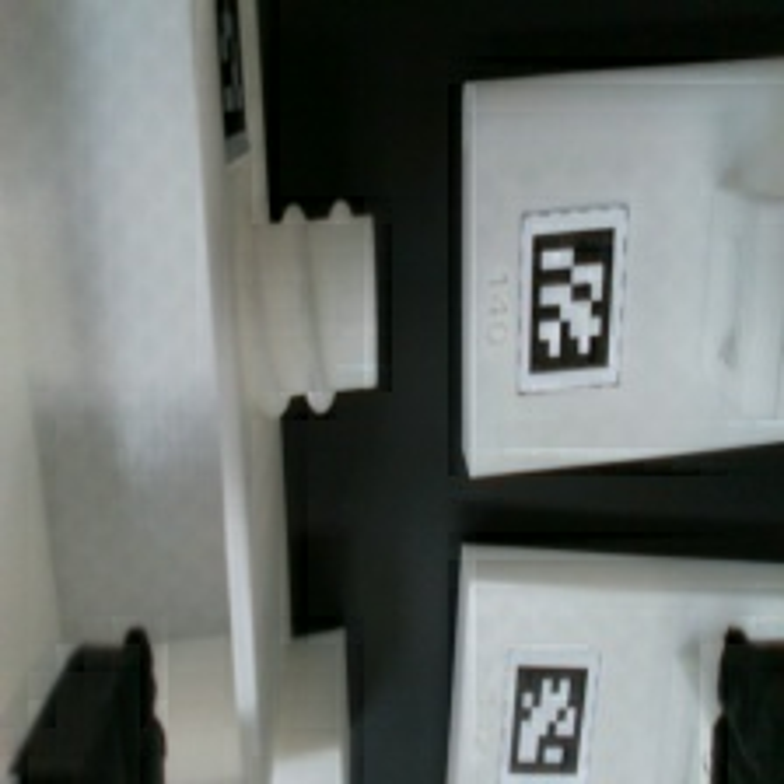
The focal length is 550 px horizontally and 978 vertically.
Is the square tag @ column 572, row 278's width under 0.05 metres? (yes/no)
Answer: yes
